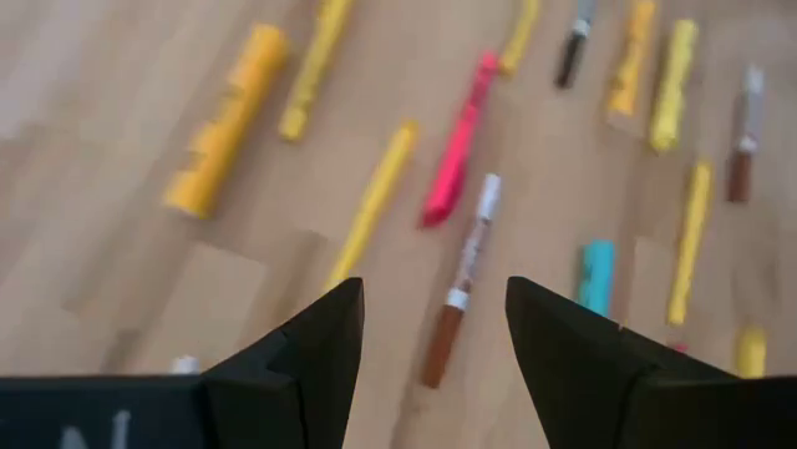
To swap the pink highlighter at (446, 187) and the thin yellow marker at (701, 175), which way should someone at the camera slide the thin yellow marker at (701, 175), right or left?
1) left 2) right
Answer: 1
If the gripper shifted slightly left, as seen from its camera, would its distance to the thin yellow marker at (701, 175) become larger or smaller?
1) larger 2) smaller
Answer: 1
